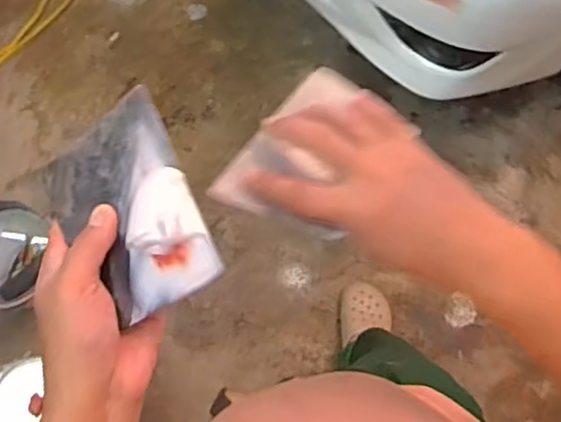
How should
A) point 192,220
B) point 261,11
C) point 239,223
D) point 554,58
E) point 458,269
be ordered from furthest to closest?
1. point 261,11
2. point 239,223
3. point 554,58
4. point 458,269
5. point 192,220

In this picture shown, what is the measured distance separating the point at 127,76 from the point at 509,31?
0.995 m

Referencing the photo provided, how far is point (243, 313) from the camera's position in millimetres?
1611

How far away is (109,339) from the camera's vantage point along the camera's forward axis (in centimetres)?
38.8

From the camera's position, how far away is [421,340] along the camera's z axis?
1.622m

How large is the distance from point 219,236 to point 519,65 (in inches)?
30.68

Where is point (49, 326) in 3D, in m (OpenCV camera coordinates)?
(-0.135, 0.068, 0.384)

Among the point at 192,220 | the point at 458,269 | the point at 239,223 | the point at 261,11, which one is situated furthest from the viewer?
the point at 261,11

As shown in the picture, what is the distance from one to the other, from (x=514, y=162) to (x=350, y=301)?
56.9 centimetres

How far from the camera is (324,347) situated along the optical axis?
5.230 ft

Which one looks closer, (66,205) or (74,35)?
(66,205)

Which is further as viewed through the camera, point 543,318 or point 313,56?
point 313,56

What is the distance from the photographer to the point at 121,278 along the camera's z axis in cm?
41.3

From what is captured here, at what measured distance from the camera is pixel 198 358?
1.626 metres

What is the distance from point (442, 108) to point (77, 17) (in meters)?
1.019

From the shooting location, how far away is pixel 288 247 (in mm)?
1636

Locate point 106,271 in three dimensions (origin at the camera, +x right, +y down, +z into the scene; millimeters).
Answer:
(-109, 38, 411)

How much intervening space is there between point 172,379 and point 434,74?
0.952m

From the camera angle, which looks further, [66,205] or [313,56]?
[313,56]

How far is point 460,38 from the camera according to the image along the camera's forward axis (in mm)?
1235

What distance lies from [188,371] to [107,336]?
4.222ft

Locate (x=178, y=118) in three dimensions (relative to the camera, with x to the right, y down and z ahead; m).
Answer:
(-0.269, -0.243, 1.740)

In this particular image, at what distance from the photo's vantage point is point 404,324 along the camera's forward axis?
5.354 feet
